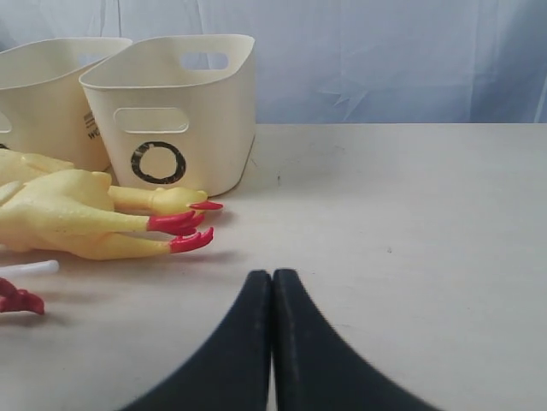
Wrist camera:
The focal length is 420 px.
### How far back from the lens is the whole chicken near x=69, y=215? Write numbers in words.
Thirty-eight centimetres.

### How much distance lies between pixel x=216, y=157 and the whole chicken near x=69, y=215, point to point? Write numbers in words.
Seventeen centimetres.

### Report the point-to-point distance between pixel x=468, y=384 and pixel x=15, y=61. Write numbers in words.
Sixty-nine centimetres.

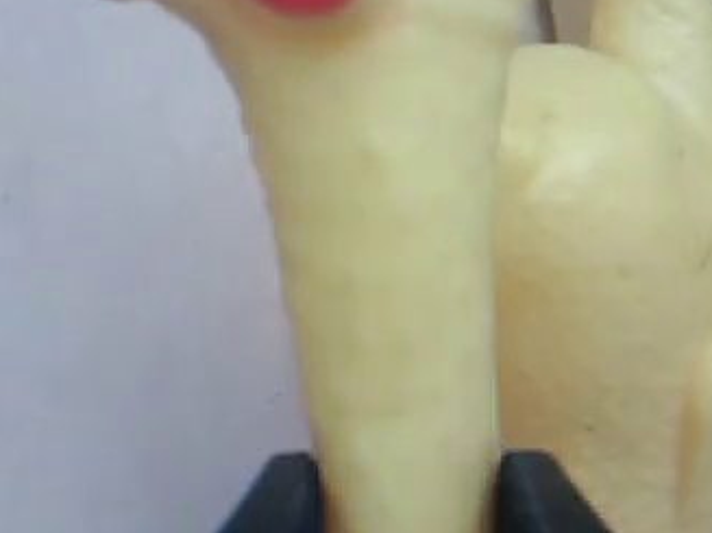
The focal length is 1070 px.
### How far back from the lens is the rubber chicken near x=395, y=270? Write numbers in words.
Ten centimetres.

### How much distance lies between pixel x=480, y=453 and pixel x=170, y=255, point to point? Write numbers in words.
Fifteen centimetres.

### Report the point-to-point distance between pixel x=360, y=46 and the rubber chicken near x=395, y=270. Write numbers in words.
Two centimetres.

